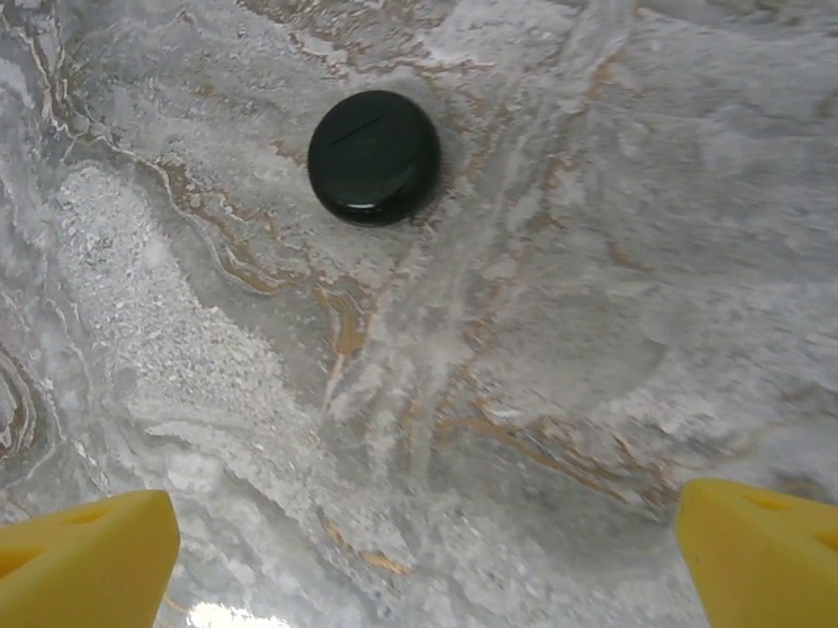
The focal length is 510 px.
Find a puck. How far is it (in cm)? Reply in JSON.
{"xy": [375, 157], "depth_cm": 17.6}
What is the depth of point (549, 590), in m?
0.16
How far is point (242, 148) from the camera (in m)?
0.21
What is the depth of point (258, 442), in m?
0.20
